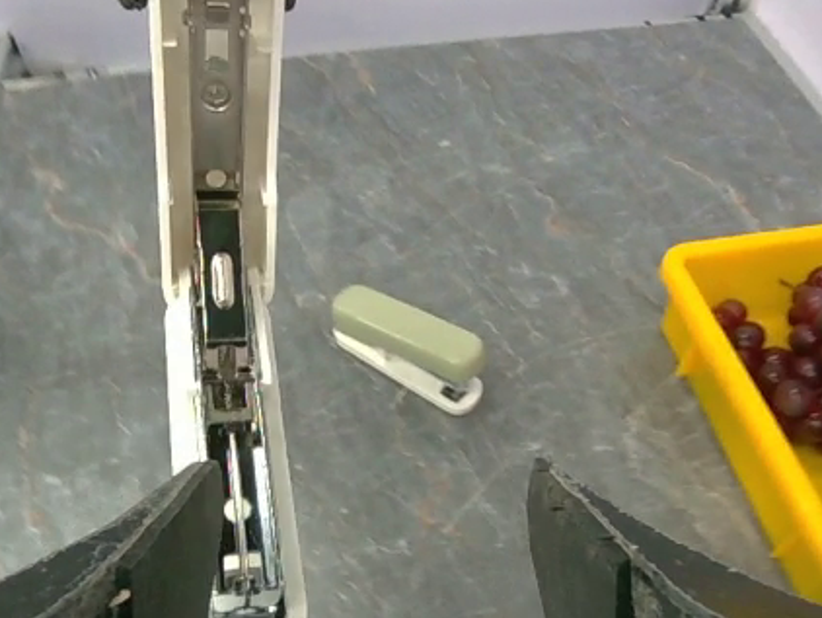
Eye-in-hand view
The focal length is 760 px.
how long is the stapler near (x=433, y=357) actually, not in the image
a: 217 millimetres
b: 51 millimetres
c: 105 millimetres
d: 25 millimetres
c: 105 millimetres
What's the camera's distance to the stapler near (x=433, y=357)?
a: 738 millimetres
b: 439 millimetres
b: 439 millimetres
